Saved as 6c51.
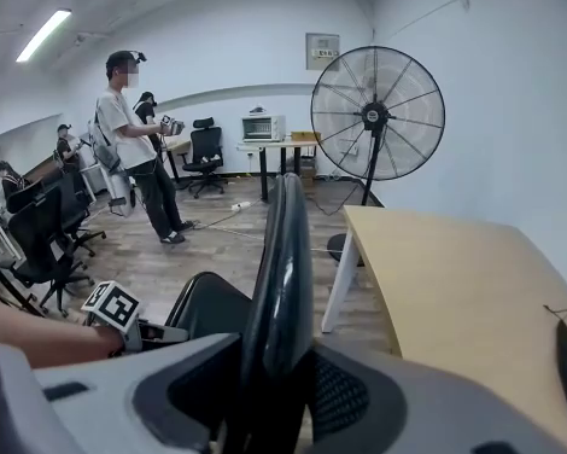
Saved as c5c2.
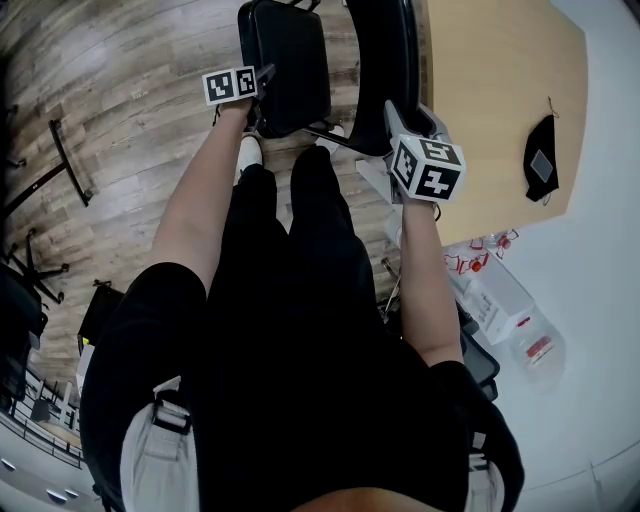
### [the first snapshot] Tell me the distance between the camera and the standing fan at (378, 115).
roughly 0.909 m

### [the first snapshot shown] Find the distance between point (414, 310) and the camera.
roughly 0.281 m

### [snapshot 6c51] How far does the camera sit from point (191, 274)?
roughly 1.334 m

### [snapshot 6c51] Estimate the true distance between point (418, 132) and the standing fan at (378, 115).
roughly 0.244 m

